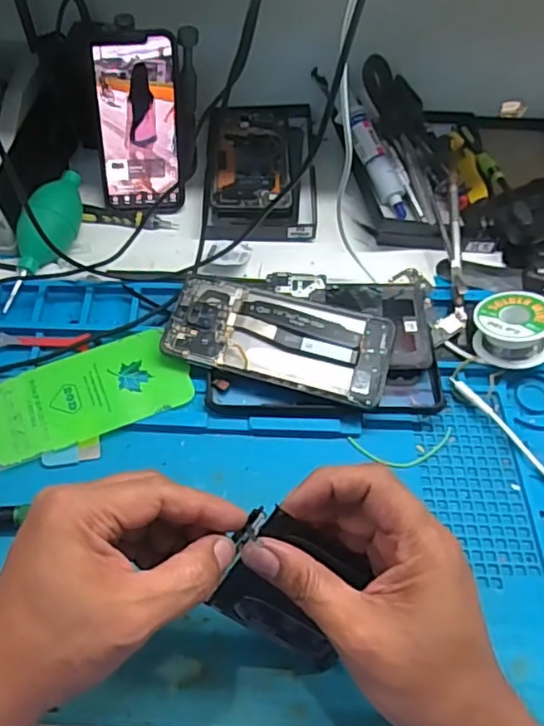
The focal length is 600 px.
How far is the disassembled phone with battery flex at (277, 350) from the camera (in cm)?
44.3
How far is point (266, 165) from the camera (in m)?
0.563
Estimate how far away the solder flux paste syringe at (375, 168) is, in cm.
53.0
